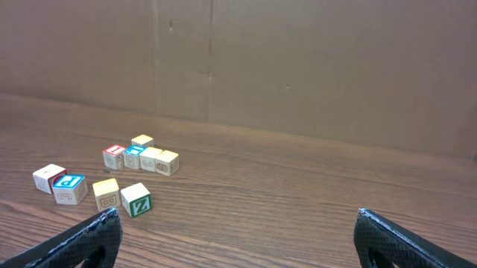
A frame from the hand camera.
The camera is separated from the white-and-red printed wooden cube located at <113, 156> by 41.4 centimetres.
The O-faced cube located at <136, 199> lies roughly 26.9 centimetres from the fingertips.
From the hand's current position, the white-and-red printed wooden cube located at <113, 156> is to the left.
